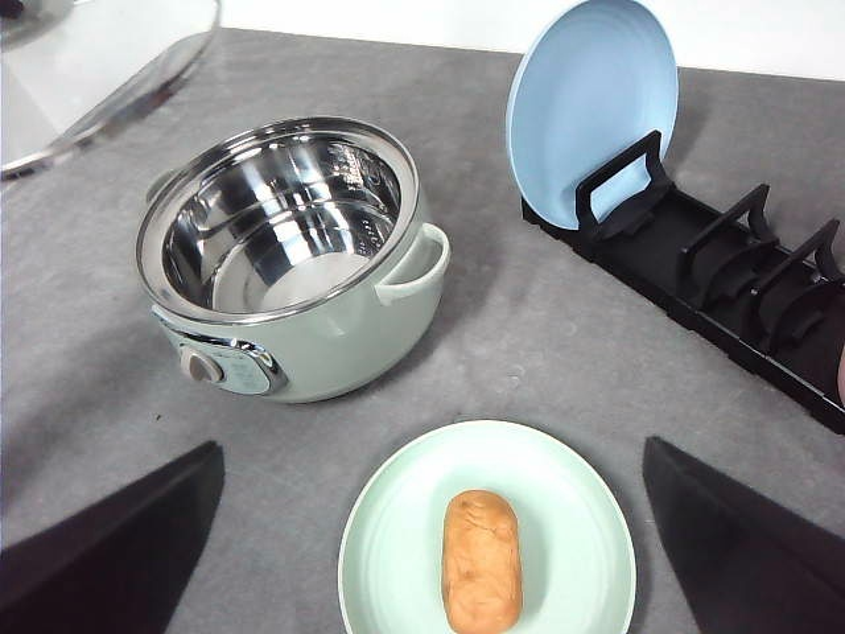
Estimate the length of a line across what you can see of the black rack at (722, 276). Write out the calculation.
True span ≈ 12.8 cm
Opposite edges: (679, 323), (766, 195)
Span in the image = √((766 − 679)² + (323 − 195)²) = 155 px
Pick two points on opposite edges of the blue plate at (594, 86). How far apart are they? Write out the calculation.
True span ≈ 19.1 cm
Opposite edges: (512, 169), (668, 38)
Span in the image = √((668 − 512)² + (169 − 38)²) = 204 px
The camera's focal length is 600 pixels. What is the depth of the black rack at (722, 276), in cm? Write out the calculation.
Distance = focal length × true span ÷ span in the image = 600 × 12.8 ÷ 155 = 49.5 cm
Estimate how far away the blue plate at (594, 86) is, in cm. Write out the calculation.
Distance = focal length × true span ÷ span in the image = 600 × 19.1 ÷ 204 = 56.2 cm
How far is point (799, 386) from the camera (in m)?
0.445
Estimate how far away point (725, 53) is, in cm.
70.4
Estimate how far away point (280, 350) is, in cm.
43.9
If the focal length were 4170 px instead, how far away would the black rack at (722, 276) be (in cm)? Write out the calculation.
Distance = focal length × true span ÷ span in the image = 4170 × 12.8 ÷ 155 = 344.4 cm
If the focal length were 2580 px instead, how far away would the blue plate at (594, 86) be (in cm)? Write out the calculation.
Distance = focal length × true span ÷ span in the image = 2580 × 19.1 ÷ 204 = 241.6 cm
